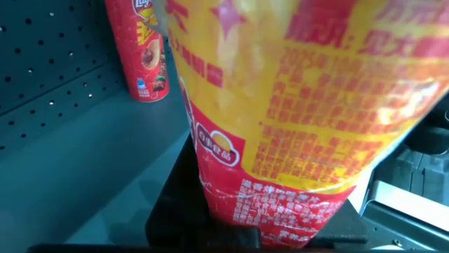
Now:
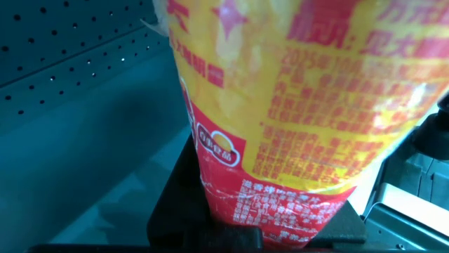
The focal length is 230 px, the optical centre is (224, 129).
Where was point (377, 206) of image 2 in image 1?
[370, 203]
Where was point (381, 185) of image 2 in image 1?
[373, 183]
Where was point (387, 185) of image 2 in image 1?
[380, 183]
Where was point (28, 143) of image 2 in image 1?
[31, 164]
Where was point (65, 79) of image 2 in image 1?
[63, 102]
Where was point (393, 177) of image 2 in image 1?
[386, 174]
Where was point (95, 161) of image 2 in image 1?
[93, 177]
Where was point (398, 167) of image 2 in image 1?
[390, 165]
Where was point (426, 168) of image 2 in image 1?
[417, 163]
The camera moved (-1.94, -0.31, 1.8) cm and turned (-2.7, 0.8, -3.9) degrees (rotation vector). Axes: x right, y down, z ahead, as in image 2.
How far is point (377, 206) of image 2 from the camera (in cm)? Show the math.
Same point in image 1: (370, 203)
Lens distortion: small
Corrected for the turn = (370, 203) rotated by (2.7, -0.8, 3.9) degrees = (359, 200)
Disparity in x = 359 - 377 = -18 px
Pixels from centre = 359 - 224 = 135 px
Depth = (focal length × move right - pixels from centre × move ahead) / disparity = (230 × (-1.94) - 135 × 1.8) / (-18) = (-446.2 - 243) / (-18) = -689.2 / (-18) = 38.3 cm
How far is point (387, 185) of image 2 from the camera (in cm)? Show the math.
Same point in image 1: (380, 183)
Lens distortion: small
Corrected for the turn = (380, 183) rotated by (2.7, -0.8, 3.9) degrees = (370, 181)
Disparity in x = 370 - 387 = -17 px
Pixels from centre = 370 - 224 = 146 px
Depth = (focal length × move right - pixels from centre × move ahead) / disparity = (230 × (-1.94) - 146 × 1.8) / (-17) = (-446.2 - 262.8) / (-17) = -709 / (-17) = 41.7 cm
